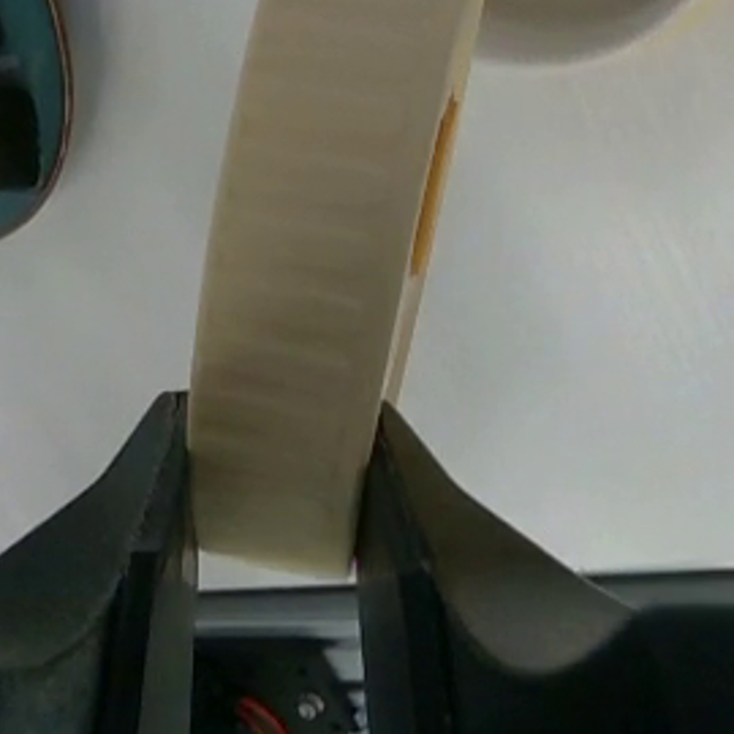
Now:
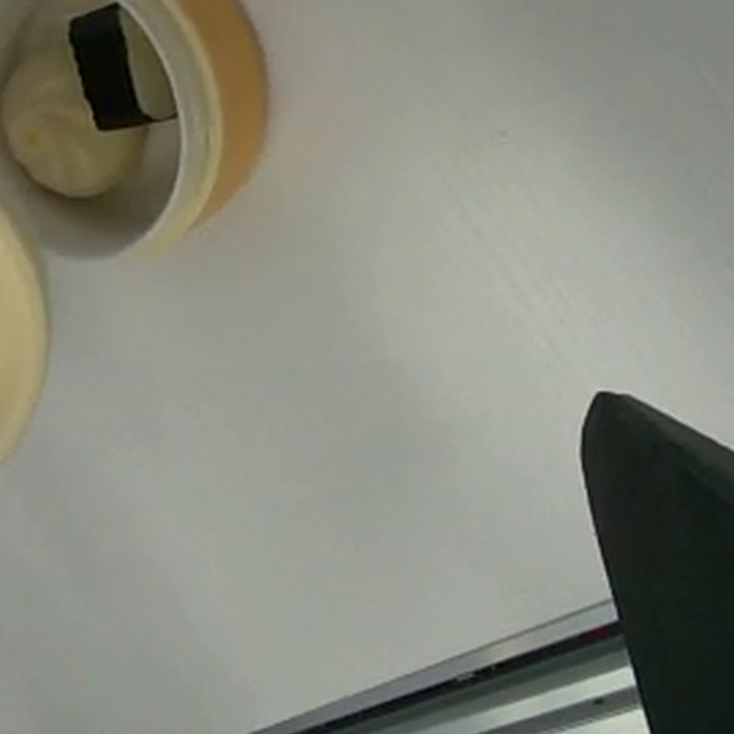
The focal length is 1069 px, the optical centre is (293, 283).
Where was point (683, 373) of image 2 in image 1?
out of view
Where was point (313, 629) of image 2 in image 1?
[570, 500]
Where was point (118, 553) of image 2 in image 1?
hidden
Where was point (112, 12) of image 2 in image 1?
out of view
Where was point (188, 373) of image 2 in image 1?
[510, 202]
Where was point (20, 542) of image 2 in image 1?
hidden
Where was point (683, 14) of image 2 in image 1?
out of view
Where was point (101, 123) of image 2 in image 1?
out of view
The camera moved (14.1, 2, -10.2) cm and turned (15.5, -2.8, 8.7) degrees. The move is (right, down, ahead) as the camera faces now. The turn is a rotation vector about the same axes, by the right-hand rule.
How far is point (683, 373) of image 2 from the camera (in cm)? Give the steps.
In image 1: out of view, so can't triangulate
Estimated depth ≈ 36.6 cm
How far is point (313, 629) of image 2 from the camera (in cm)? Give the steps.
In image 1: (570, 500)
Lens distortion: small
Corrected for the turn = (570, 500) rotated by (-15.5, 2.8, -8.7) degrees = (712, 776)
Parallax in x = 712 - 313 = 399 px
Pixels from centre = 712 - 293 = 419 px
Depth = (focal length × move right - pixels from centre × move ahead) / parallax = (1069 × 14.1 - 419 × (-10.2)) / 399 = (15072.9 - (-4273.8)) / 399 = 19346.7 / 399 = 48.5 cm
